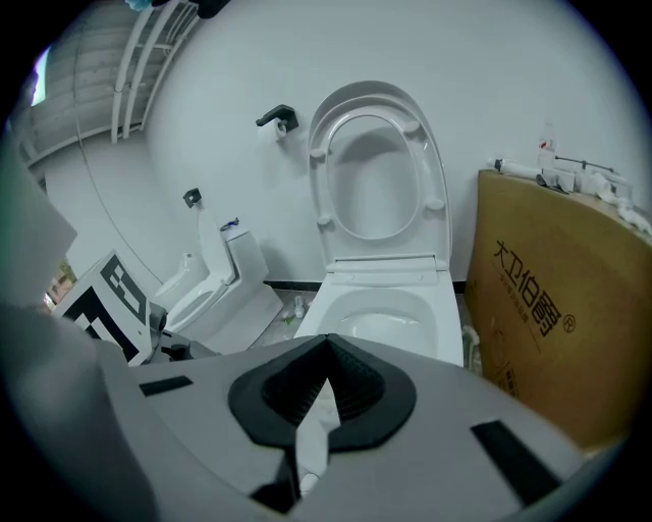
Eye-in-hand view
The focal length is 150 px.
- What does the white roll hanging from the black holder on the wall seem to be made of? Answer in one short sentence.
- It seems to be made of paper.
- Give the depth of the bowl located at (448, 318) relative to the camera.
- 26.2 cm
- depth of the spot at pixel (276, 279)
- 129.6 cm
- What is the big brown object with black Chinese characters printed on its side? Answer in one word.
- Box
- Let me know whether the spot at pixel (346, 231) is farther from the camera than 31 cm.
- yes
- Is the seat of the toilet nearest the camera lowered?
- No, it's raised.
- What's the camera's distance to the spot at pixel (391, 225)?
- 42.5 cm
